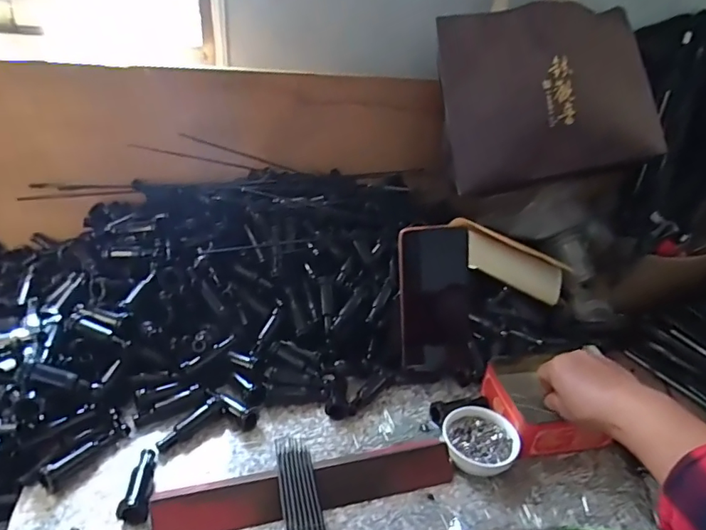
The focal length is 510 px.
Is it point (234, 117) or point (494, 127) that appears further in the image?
point (234, 117)

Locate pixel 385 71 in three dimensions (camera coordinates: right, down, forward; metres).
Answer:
(0.052, -0.305, 0.818)

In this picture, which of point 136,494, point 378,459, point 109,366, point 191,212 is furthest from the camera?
point 191,212

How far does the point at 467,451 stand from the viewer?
48.0 centimetres

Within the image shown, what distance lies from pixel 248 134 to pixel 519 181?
0.371m

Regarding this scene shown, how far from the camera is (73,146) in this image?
0.657m

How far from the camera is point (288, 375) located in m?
0.552

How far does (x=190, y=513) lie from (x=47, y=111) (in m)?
0.504

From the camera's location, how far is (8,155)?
25.59 inches

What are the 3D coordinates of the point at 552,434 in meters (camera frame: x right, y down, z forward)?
(0.204, 0.173, 0.505)

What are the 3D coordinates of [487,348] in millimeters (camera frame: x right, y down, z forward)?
(163, 101, 604)

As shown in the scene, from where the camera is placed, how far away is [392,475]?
466 mm

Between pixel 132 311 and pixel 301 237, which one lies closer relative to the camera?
pixel 132 311

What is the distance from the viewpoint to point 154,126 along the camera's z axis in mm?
649

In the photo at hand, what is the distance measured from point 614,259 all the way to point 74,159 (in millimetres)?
755

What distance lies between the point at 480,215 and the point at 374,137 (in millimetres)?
203

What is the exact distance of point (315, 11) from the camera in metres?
0.766

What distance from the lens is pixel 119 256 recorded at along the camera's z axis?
592 mm

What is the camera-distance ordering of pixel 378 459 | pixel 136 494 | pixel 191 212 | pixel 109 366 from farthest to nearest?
1. pixel 191 212
2. pixel 109 366
3. pixel 378 459
4. pixel 136 494

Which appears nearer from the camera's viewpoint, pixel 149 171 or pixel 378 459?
pixel 378 459

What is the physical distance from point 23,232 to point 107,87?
9.54 inches

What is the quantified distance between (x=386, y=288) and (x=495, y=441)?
22.3cm

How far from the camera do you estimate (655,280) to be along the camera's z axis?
0.718 metres
